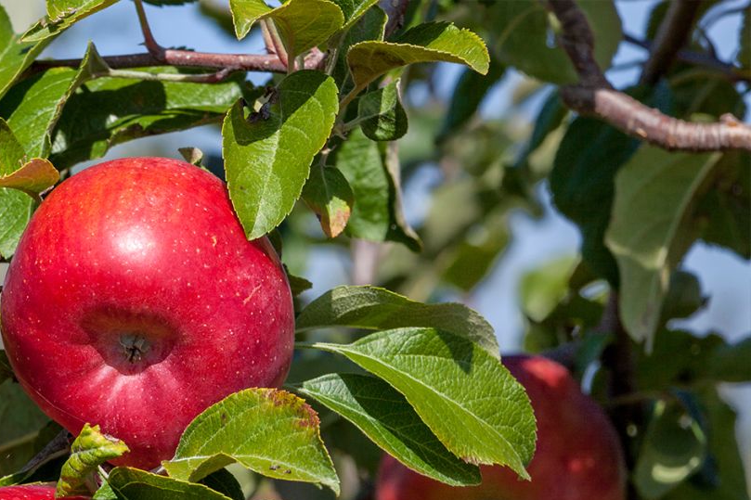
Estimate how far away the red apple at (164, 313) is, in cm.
133.9
